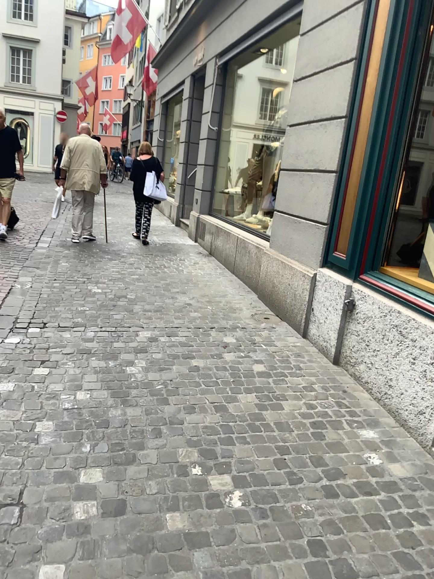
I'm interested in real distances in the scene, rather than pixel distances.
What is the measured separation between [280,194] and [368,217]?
1.49m

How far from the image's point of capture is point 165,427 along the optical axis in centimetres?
247

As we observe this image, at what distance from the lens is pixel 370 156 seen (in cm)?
334

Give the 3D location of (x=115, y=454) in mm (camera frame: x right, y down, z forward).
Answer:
(-464, 787, 2209)

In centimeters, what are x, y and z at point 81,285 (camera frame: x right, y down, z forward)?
(-136, 2, 484)

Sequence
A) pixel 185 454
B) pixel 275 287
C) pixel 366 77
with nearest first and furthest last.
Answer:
1. pixel 185 454
2. pixel 366 77
3. pixel 275 287

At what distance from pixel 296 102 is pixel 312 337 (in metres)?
2.20

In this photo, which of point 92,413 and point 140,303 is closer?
point 92,413

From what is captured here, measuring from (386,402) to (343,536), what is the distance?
1.18 m

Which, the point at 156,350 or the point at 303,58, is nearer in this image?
the point at 156,350

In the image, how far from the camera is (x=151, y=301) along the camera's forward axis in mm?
4578

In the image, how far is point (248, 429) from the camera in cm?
253

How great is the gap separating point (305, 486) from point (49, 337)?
7.11ft

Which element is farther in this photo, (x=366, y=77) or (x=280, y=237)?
(x=280, y=237)

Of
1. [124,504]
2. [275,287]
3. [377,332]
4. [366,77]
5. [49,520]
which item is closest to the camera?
[49,520]

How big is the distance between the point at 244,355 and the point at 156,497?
5.44 feet

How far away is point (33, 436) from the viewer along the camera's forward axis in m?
2.29

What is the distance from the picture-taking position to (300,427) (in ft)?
8.52

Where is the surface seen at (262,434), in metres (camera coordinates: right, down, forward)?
(0.24, 0.78, 2.50)

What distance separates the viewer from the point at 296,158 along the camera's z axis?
4.43 meters

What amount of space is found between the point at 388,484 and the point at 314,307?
1.85 meters

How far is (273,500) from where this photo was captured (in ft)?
6.61

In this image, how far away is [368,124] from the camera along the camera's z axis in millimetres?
3352
